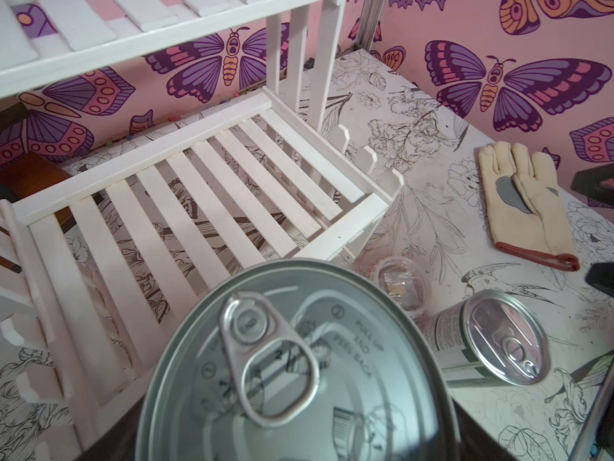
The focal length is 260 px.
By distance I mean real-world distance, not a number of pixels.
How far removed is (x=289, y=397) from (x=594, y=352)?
501mm

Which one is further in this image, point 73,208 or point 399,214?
point 399,214

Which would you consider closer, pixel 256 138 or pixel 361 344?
pixel 361 344

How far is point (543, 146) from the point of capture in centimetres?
53.9

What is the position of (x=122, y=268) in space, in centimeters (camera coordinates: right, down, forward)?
(-15.5, 3.0, 21.3)

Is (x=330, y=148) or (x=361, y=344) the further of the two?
(x=330, y=148)

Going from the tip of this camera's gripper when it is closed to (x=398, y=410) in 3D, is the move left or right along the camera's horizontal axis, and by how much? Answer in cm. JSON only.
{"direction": "right", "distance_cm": 2.6}

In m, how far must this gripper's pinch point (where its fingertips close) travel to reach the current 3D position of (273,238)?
0.15

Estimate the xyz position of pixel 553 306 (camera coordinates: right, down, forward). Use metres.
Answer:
(0.357, 0.102, 0.387)

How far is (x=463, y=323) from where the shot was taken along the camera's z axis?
0.24m

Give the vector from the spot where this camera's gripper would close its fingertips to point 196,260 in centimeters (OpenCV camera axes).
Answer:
(-9.3, -2.5, 12.5)

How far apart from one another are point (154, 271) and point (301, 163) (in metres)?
0.18

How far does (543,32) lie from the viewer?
45.8cm

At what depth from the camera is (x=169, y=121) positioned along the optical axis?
496 millimetres

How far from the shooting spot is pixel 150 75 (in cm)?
43.0

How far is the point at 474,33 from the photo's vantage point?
20.91 inches

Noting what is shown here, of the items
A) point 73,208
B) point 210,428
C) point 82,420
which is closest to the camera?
point 210,428

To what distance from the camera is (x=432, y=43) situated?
23.63 inches

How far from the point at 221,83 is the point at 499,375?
0.60 m

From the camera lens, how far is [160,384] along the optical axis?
6.4 centimetres

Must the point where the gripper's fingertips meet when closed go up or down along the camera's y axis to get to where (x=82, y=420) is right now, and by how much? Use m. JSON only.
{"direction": "down", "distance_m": 0.058}

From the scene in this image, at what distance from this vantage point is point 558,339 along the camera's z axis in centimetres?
36.4

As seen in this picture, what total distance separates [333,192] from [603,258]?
0.49 metres

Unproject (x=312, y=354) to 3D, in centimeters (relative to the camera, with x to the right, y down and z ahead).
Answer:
(0.1, 3.1, 6.9)

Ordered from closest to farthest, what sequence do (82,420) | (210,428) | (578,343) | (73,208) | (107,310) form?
(210,428)
(82,420)
(107,310)
(73,208)
(578,343)

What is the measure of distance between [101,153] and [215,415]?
0.52 metres

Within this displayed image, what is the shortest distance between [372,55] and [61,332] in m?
0.78
